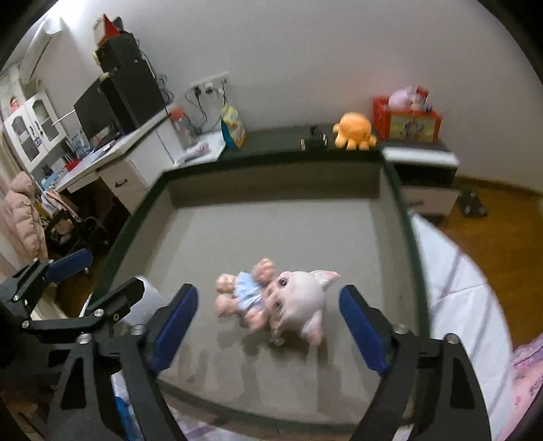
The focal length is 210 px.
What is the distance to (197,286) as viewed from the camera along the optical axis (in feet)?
0.633

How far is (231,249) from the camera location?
21.3 centimetres

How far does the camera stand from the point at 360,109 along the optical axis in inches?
34.86

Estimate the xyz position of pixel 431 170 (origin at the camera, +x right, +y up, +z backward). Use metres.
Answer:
(0.749, 0.282, -0.703)

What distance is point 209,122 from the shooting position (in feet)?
3.567

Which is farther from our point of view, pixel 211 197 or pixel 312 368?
pixel 211 197

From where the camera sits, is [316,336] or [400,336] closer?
[400,336]

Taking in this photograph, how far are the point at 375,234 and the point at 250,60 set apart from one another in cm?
106.5

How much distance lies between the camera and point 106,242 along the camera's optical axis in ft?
4.555

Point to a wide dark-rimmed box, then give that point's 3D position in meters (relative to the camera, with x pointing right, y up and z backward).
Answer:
(136,217), at (-0.157, 0.018, -0.216)

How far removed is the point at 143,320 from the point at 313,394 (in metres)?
0.150

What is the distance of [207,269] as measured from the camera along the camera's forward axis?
8.02 inches

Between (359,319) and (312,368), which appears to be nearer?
(359,319)

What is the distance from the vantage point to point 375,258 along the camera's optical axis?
16.7 cm

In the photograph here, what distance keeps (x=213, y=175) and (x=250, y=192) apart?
52 millimetres

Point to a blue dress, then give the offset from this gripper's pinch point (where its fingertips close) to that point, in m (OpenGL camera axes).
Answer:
(247, 290), offset (-0.014, -0.002, -0.004)

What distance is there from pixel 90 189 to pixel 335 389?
228.9cm

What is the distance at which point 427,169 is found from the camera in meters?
0.707

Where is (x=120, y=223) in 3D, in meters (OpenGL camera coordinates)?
(-1.390, 0.093, -1.641)
